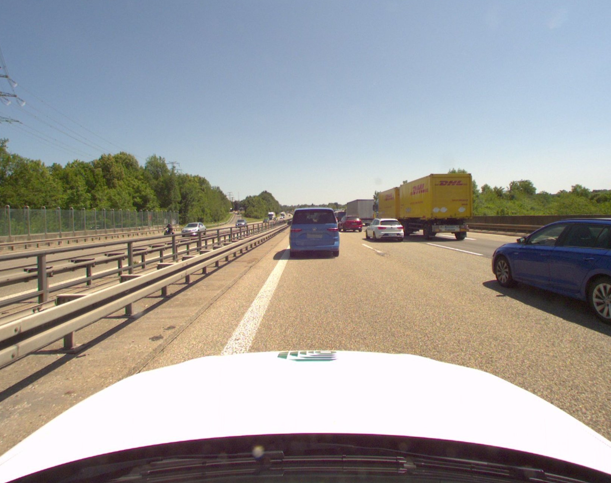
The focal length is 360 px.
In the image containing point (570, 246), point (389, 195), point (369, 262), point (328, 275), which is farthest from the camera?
point (389, 195)

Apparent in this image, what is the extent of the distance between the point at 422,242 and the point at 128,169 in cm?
7458

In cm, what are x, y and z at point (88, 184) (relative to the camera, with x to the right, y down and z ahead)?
(-3864, -999, 6310)

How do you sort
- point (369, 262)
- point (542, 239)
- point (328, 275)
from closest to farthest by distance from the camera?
point (542, 239), point (328, 275), point (369, 262)

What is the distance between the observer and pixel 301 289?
754cm

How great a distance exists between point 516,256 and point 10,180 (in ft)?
231

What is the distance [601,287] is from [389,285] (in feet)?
11.8

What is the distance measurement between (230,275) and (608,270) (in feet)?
23.7

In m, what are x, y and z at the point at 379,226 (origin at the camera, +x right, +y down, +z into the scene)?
(4.32, -0.91, 21.44)

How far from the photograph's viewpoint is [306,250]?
12.9 m

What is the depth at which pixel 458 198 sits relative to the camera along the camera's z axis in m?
21.7

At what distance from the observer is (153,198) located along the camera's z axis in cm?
6493

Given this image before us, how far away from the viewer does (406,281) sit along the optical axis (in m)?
8.30

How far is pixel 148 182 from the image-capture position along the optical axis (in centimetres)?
6512

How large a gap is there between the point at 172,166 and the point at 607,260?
234ft

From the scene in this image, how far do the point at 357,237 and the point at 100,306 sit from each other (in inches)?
889

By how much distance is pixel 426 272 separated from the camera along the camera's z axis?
9.46 meters

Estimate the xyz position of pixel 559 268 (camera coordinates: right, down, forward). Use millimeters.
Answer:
(4154, 435, 6006)

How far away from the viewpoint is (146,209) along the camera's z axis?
60.8 m

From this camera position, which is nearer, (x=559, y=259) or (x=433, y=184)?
(x=559, y=259)

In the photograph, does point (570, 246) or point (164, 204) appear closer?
point (570, 246)

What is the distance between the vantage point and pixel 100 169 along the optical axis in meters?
65.8

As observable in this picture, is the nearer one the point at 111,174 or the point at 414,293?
the point at 414,293
